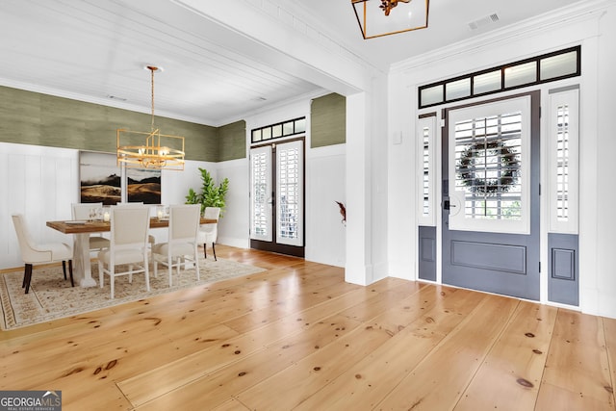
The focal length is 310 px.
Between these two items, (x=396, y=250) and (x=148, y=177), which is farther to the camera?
(x=148, y=177)

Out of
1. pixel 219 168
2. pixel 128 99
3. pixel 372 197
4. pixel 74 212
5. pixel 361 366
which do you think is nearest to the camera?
pixel 361 366

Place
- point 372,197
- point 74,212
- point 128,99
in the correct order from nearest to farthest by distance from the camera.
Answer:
point 372,197, point 74,212, point 128,99

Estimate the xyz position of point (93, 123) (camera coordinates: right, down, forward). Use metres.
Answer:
(-4.09, -1.56, 5.95)

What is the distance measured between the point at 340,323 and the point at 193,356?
1.27 m

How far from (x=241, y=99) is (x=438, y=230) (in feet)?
14.3

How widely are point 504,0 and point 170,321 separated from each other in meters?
4.42

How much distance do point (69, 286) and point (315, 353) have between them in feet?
11.7

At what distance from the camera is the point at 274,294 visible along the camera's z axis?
3766 millimetres

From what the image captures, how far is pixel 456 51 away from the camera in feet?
12.8

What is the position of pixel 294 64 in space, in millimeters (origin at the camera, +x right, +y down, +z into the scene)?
(-148, -1501, 3305)

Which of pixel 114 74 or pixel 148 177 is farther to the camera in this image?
pixel 148 177

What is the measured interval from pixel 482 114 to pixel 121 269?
5417mm

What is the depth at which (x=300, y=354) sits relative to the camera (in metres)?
2.29

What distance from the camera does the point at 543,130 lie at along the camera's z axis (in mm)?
3330

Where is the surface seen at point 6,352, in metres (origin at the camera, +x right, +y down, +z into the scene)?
(-2.25, 1.10, 2.32)

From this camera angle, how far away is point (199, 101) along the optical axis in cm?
624

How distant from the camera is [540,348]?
2373 mm

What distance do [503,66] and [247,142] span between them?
507 cm

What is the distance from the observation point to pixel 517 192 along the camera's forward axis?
11.5ft

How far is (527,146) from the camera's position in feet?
11.2

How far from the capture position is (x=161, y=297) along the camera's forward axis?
11.9 ft

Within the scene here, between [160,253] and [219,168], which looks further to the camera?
[219,168]
